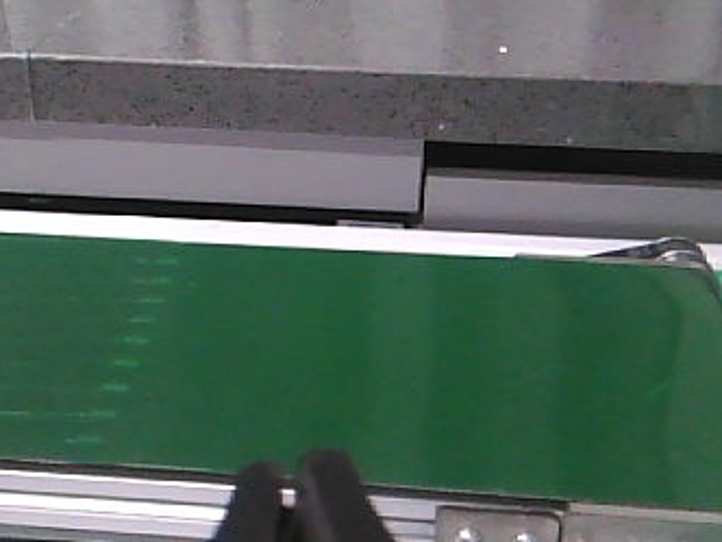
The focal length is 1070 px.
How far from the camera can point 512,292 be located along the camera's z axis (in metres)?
0.409

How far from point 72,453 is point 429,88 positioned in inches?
13.00

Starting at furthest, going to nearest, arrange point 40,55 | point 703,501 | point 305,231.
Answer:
point 305,231
point 40,55
point 703,501

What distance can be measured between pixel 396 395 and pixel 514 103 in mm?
276

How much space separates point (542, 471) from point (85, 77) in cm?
37.5

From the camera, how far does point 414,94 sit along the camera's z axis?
578 millimetres

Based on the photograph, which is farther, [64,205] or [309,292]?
[64,205]

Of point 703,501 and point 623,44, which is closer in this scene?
point 703,501

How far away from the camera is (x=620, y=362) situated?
36.9 centimetres

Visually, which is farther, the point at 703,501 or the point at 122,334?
the point at 122,334

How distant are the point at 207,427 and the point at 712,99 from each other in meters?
0.364

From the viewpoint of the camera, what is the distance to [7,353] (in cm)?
35.6

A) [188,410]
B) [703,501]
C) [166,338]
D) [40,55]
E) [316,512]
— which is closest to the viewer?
[316,512]

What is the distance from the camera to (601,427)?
1.095ft

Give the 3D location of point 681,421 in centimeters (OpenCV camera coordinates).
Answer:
(9.8, 4.6, 34.0)

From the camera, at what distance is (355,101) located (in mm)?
582

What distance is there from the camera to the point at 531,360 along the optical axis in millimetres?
367

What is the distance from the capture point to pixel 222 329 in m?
0.375

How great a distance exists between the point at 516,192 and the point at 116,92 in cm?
23.3

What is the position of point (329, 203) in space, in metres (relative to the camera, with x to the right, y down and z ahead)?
(-0.018, -0.039, 0.625)

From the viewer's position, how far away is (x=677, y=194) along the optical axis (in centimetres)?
61.6

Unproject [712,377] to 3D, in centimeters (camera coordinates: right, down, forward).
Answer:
(11.5, 3.5, 36.4)

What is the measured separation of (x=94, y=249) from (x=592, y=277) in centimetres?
19.7
